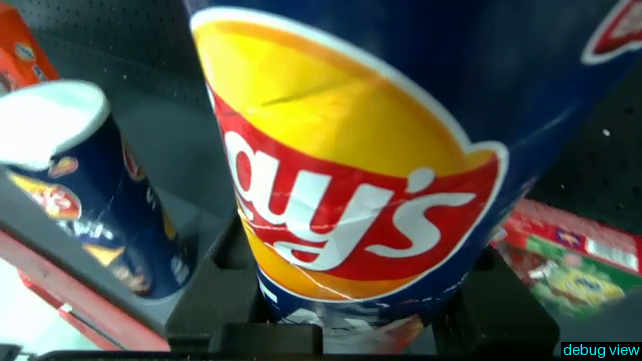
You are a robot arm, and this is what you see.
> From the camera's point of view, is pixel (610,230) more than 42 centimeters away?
no
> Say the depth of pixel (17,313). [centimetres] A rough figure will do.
110
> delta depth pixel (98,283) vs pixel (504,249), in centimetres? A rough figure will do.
5
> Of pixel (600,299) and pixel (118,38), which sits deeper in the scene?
pixel (118,38)
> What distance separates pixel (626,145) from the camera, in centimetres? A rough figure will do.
29
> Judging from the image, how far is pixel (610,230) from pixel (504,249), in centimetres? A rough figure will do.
8
